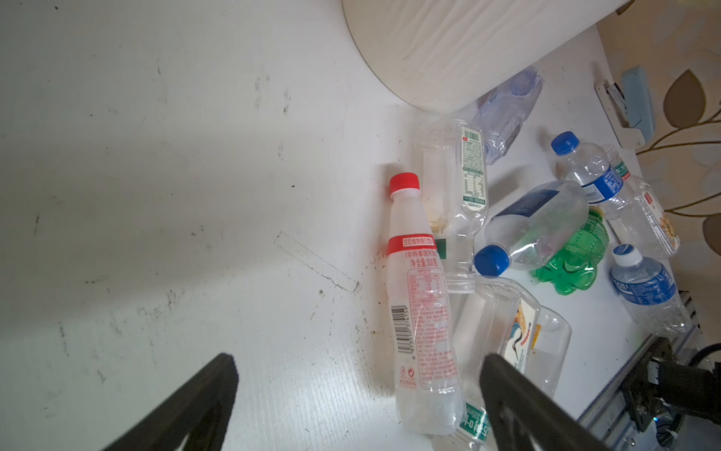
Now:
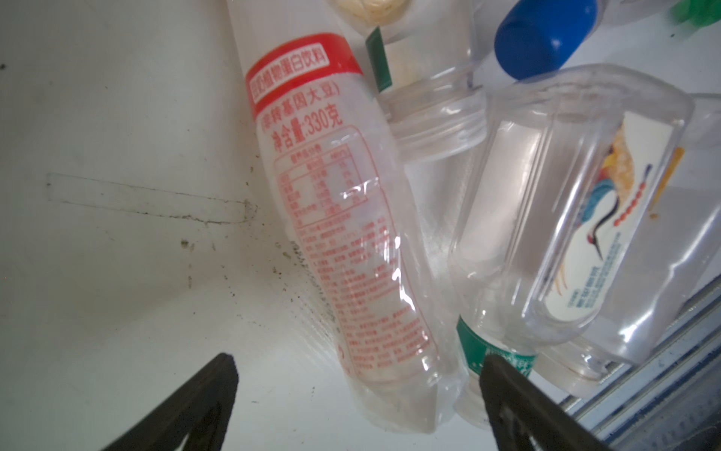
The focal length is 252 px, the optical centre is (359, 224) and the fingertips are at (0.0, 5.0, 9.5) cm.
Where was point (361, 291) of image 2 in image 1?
[433, 336]
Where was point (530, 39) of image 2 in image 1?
[488, 262]
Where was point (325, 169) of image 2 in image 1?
[431, 279]
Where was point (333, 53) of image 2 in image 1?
[433, 241]
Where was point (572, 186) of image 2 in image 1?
[506, 321]
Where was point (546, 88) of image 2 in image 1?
[493, 281]
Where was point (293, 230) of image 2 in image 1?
[407, 300]
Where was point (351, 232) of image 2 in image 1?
[435, 307]
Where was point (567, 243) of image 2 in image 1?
[505, 344]
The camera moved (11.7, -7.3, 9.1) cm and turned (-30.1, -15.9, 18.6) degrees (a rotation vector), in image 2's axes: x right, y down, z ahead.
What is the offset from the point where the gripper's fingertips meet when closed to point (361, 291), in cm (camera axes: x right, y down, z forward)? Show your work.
In image 1: (433, 336)
Lens distortion: small
Without the rotation = (433, 336) rotated by (30.1, 15.9, -18.6) degrees = (524, 160)
Parallax in x = 524 − 361 = 163 px
Pixels from centre = 524 − 359 = 165 px
Depth = (focal length × move right − pixels from centre × move ahead) ÷ parallax = (252 × 11.7 − 165 × 9.1) ÷ 163 = (2948.4 − 1501.5) ÷ 163 = 1446.9 ÷ 163 = 8.9 cm
Right of the camera ≈ 0.1 cm
Down from the camera ≈ 2.2 cm
Offset = (right, down, depth) − fingertips = (0.1, 2.2, 8.9) − (0.0, 5.0, 9.5) = (0.1, -2.8, -0.6) cm
Is that point where the fingertips would close? no
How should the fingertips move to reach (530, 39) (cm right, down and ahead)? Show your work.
In image 1: (488, 262)
Lens distortion: small
Without the rotation = (488, 262) rotated by (30.1, 15.9, -18.6) degrees = (602, 41)
Parallax in x = 602 − 530 = 72 px
Pixels from centre = 602 − 359 = 243 px
Depth = (focal length × move right − pixels from centre × move ahead) ÷ parallax = (252 × 11.7 − 243 × 9.1) ÷ 72 = (2948.4 − 2211.3) ÷ 72 = 737.1 ÷ 72 = 10.2 cm
Right of the camera ≈ 6.9 cm
Down from the camera ≈ -7.0 cm
Offset = (right, down, depth) − fingertips = (6.9, -7.0, 10.2) − (0.0, 5.0, 9.5) = (6.9, -12.0, 0.7) cm
Is that point where the fingertips would close? no
